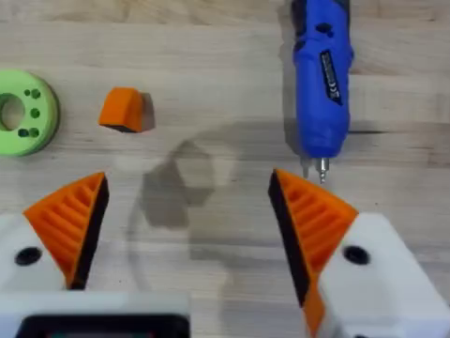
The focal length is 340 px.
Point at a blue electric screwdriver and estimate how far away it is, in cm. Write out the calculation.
Position in the image: (323, 54)
Edge pixels: (297, 92), (347, 89)
Size in the image = √((347 − 297)² + (92 − 89)²) = 50 px
True size ≈ 4.4 cm
Distance = focal length × true size ÷ size in the image = 340 × 4.4 ÷ 50 = 29.9 cm
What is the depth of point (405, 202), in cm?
34.9
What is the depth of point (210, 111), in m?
0.35
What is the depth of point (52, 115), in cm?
34.6
